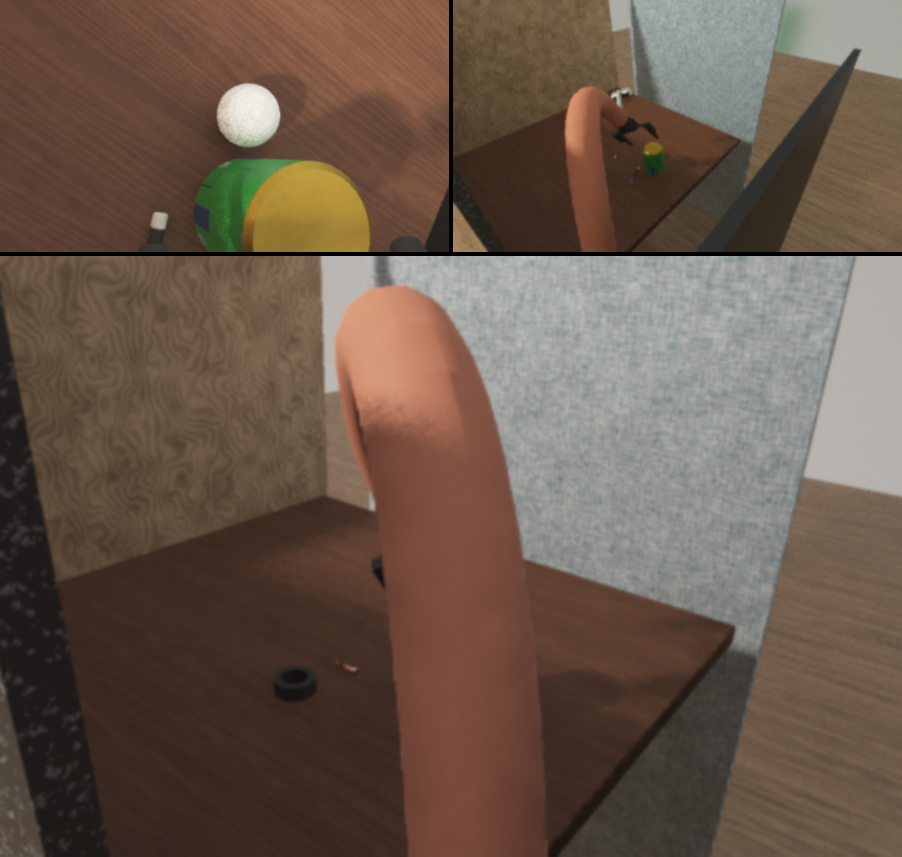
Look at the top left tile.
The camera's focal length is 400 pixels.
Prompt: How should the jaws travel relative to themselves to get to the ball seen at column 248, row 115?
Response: Left by 1.3 cm; up by 1.1 cm; forward by 11.2 cm.

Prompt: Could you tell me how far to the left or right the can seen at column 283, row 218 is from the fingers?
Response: Right by 0.4 cm.

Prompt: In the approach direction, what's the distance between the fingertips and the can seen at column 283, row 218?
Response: Approximately 2.9 cm.

